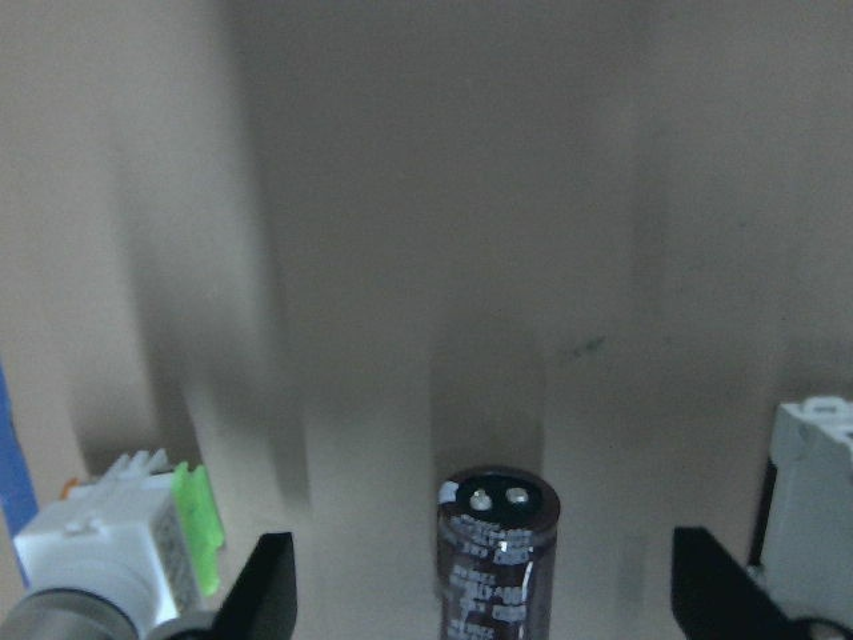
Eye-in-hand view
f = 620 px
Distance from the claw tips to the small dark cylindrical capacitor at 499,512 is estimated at 15 millimetres.
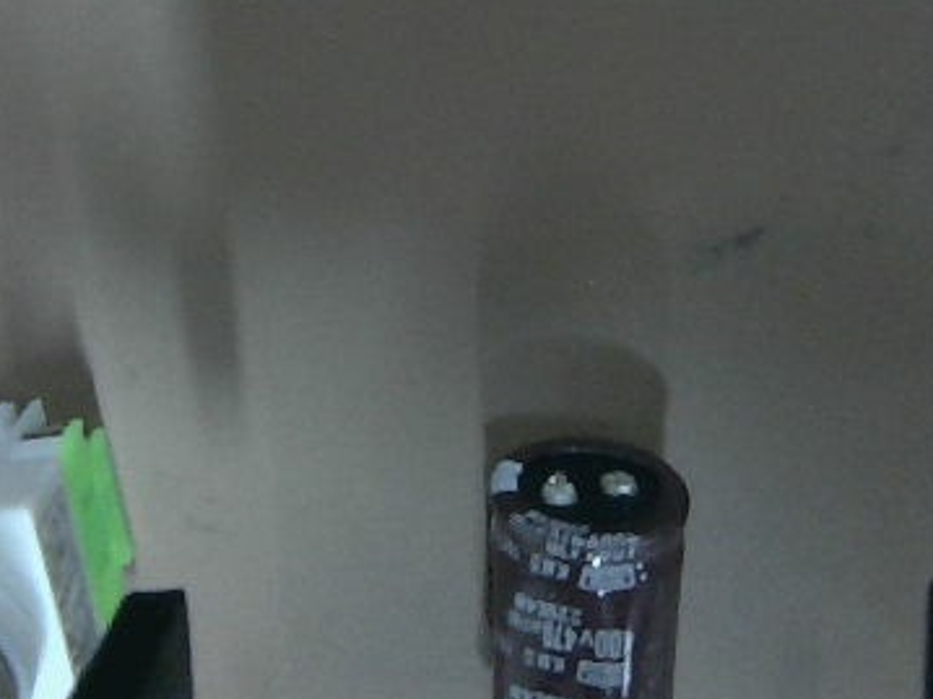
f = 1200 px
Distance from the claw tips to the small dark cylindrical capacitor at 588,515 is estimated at 22 millimetres.
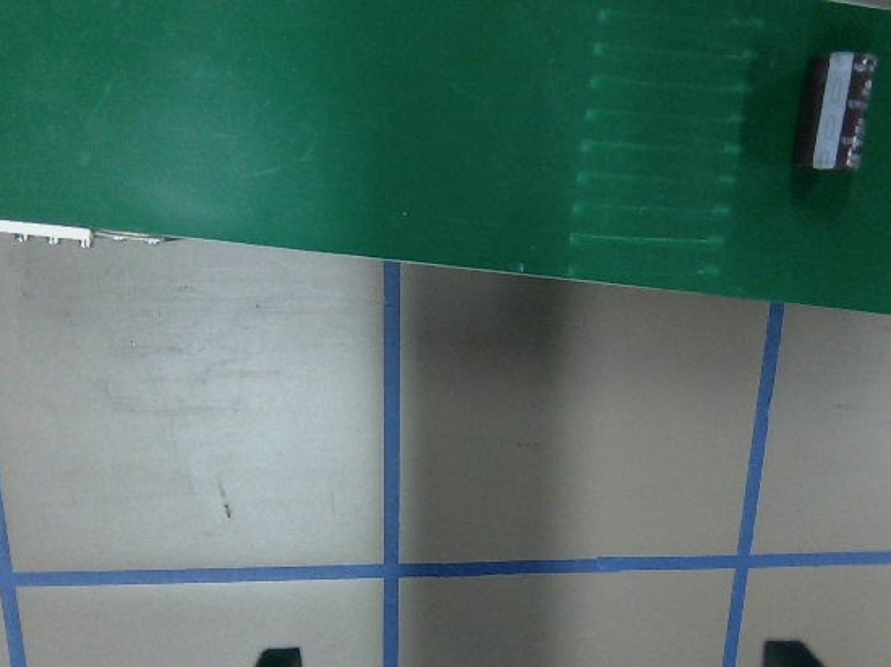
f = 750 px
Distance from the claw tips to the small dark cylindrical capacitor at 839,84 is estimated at 334 millimetres.
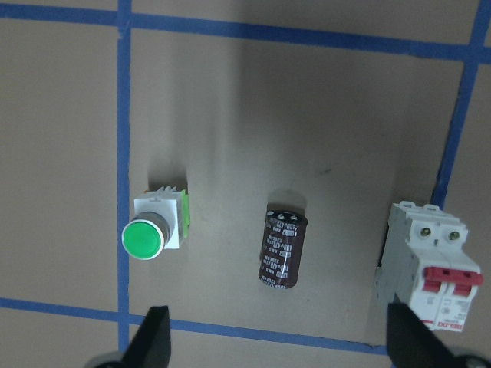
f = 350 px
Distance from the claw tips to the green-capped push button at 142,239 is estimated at 105 millimetres.
